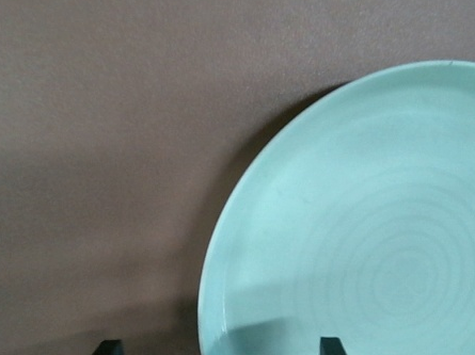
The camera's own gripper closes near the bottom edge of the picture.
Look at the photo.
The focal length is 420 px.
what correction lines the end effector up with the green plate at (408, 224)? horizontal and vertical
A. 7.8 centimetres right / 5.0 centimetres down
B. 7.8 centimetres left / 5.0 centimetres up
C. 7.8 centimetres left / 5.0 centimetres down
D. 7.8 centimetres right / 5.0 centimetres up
D
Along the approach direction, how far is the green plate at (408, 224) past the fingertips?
1.6 centimetres.
